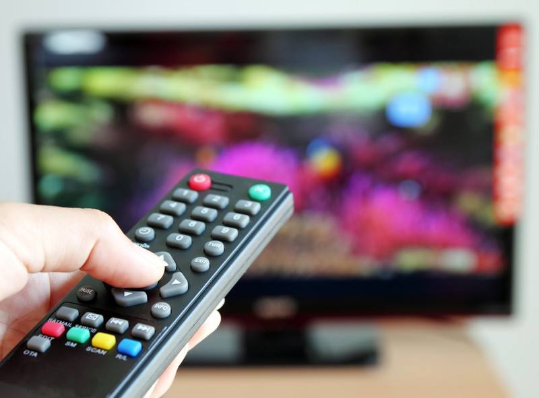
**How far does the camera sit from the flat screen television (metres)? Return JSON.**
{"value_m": 1.66}

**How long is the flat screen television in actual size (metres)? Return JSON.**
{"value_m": 0.74}

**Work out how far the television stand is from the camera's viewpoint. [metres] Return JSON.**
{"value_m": 1.74}

